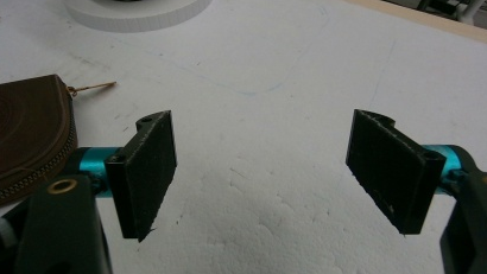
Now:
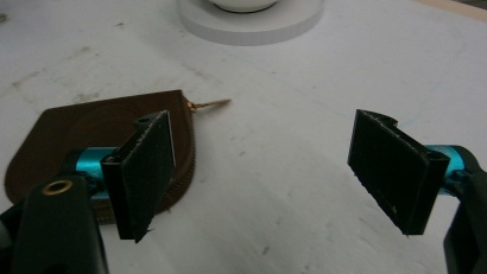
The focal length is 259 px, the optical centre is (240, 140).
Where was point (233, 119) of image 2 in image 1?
[118, 99]
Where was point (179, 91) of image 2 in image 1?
[54, 76]
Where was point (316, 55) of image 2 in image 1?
[203, 35]
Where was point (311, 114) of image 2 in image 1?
[194, 87]
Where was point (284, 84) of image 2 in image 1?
[171, 64]
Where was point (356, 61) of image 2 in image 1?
[239, 38]
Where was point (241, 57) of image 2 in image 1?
[130, 43]
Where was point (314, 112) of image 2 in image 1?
[196, 85]
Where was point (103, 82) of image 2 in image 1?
out of view
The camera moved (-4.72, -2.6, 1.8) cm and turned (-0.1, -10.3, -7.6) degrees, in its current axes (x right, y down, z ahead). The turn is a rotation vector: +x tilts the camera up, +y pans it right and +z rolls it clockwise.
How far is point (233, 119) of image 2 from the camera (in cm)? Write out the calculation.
In image 1: (118, 99)
Lens distortion: small
Without the rotation = (118, 99) rotated by (0.1, 10.3, 7.6) degrees = (177, 89)
Disparity in x = 177 - 233 = -56 px
Pixels from centre = 177 - 240 = -63 px
Depth = (focal length × move right - pixels from centre × move ahead) / disparity = (259 × (-4.72) - (-63) × 1.8) / (-56) = (-1222.48 - (-113.4)) / (-56) = -1109.08 / (-56) = 19.8 cm
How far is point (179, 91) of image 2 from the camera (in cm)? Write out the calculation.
In image 1: (54, 76)
Lens distortion: small
Without the rotation = (54, 76) rotated by (0.1, 10.3, 7.6) degrees = (126, 63)
Disparity in x = 126 - 179 = -53 px
Pixels from centre = 126 - 240 = -114 px
Depth = (focal length × move right - pixels from centre × move ahead) / disparity = (259 × (-4.72) - (-114) × 1.8) / (-53) = (-1222.48 - (-205.2)) / (-53) = -1017.28 / (-53) = 19.2 cm
